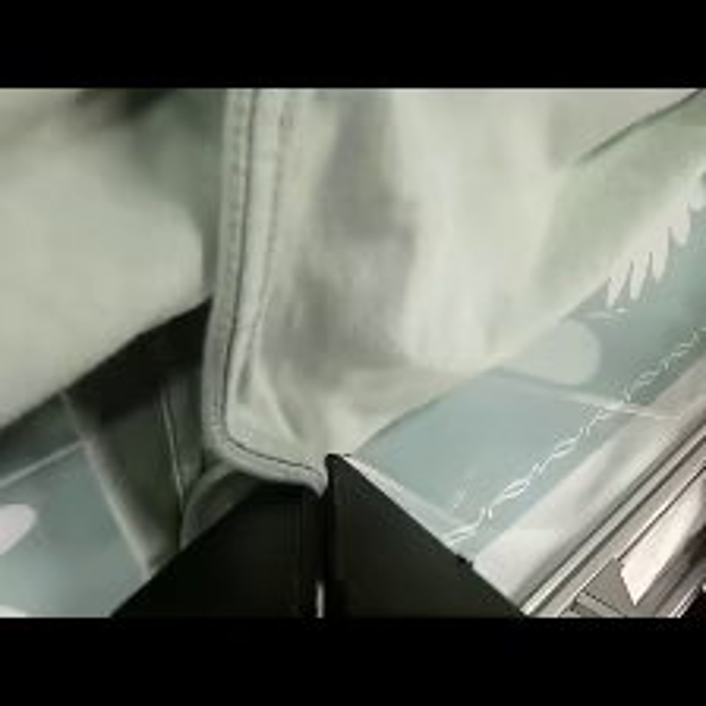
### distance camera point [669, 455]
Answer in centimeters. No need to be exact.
I'd say 41 centimeters.

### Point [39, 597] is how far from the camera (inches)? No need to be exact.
I'd say 6 inches.

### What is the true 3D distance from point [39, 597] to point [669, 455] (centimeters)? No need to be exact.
roughly 36 centimeters

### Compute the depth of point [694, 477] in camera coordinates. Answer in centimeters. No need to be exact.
Around 44 centimeters.

